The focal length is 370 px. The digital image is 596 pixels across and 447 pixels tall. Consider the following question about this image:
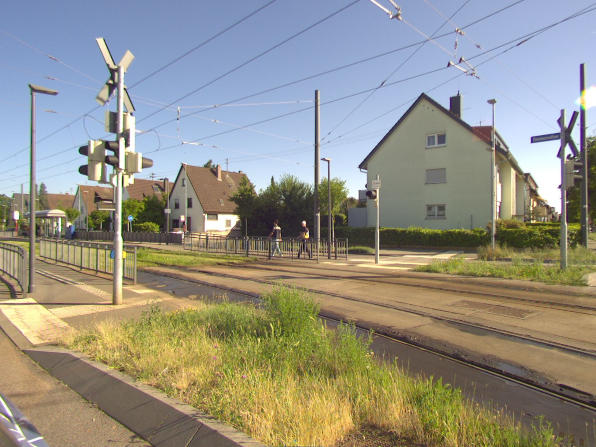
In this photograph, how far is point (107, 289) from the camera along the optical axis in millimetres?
8907

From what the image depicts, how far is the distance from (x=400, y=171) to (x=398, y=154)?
1412 millimetres

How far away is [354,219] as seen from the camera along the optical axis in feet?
110

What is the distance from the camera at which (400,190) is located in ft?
101

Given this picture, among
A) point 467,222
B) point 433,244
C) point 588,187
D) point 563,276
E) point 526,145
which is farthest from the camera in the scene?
point 588,187

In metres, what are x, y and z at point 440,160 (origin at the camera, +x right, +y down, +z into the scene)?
(11.13, -4.77, 28.98)

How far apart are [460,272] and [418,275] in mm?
1275

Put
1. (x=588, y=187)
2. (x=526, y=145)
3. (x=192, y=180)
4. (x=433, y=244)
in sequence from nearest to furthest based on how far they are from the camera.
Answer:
(x=526, y=145) < (x=433, y=244) < (x=588, y=187) < (x=192, y=180)

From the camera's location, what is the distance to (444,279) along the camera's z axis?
1040cm

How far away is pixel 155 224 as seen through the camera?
165ft

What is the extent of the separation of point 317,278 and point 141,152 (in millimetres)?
5881

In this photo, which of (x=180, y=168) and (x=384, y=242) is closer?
(x=384, y=242)

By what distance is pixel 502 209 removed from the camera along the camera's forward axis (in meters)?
30.1

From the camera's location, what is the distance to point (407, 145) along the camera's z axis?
100 ft

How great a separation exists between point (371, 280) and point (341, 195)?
14497mm

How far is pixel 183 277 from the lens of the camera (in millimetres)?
10951

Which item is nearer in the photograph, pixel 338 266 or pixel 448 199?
pixel 338 266

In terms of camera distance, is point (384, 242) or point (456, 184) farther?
point (456, 184)

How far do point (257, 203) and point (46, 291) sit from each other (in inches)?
872

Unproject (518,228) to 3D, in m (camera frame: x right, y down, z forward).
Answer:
(14.00, 0.34, 23.52)

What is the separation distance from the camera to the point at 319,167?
2589 centimetres

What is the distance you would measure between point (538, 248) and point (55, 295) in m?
23.0

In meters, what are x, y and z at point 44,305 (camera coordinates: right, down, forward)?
(-4.79, 1.50, 7.05)
